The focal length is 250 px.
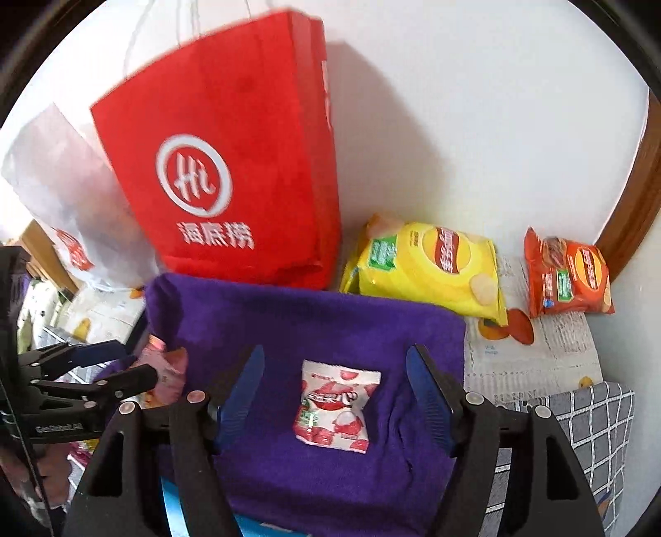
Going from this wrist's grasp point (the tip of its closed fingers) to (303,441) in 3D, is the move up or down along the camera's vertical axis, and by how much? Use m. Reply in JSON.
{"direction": "down", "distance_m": 0.096}

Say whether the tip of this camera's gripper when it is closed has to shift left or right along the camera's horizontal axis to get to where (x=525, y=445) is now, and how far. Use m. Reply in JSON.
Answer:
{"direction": "right", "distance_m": 0.061}

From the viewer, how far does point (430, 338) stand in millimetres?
215

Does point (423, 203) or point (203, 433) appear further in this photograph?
point (423, 203)

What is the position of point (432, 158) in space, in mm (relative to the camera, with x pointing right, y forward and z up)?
(108, 247, 138)

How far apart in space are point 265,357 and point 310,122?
0.210m

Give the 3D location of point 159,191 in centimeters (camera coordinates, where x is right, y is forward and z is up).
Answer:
(-17.6, 19.9, 9.0)

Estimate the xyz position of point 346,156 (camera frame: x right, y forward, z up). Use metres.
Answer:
(0.012, 0.261, 0.140)

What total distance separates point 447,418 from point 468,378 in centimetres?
17.7

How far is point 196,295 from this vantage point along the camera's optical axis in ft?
0.876

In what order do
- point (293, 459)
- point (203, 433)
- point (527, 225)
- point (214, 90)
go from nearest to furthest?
point (203, 433) < point (214, 90) < point (293, 459) < point (527, 225)

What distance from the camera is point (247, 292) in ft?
0.838

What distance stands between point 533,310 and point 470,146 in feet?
0.696

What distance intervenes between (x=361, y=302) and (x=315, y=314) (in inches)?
1.84

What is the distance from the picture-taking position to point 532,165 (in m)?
0.217

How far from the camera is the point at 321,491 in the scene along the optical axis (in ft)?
0.496

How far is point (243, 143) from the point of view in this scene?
154 millimetres

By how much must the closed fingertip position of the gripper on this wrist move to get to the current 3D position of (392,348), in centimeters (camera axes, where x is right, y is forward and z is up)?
(5.2, 9.9, -2.5)

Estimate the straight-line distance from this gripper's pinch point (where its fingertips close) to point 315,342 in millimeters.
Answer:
115

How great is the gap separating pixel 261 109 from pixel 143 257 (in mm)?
278

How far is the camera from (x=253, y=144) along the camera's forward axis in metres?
0.155

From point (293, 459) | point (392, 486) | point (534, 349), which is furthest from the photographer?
point (534, 349)

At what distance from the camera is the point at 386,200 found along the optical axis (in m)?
0.298

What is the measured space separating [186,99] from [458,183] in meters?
0.289

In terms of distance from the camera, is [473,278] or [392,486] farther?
[473,278]

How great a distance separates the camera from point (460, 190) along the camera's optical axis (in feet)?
0.883

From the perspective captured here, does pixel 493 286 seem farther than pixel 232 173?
Yes
